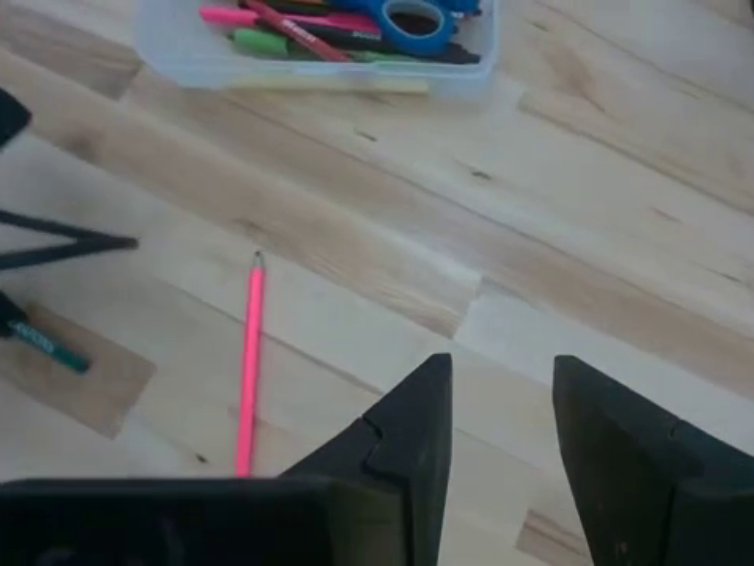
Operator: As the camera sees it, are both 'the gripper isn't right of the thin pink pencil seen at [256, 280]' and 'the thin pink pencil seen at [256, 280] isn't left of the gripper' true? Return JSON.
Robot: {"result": "no"}
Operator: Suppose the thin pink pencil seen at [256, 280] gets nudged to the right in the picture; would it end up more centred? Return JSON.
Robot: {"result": "yes"}
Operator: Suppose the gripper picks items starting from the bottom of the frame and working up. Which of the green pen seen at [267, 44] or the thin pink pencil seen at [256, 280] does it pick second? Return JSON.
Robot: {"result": "the green pen"}
